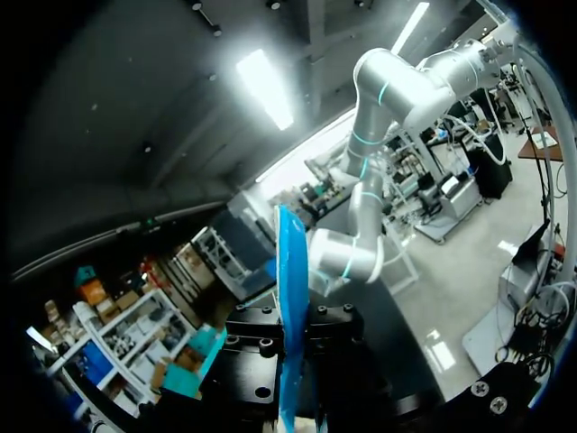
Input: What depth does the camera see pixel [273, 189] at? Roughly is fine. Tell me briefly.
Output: The z-distance from the camera to pixel [273, 189] is 5.0 m.
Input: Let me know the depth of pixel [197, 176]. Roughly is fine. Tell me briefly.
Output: The distance from the camera to pixel [197, 176] is 4.3 m.
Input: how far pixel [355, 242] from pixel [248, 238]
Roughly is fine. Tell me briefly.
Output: From pixel [355, 242] to pixel [248, 238] it is 1.7 m.
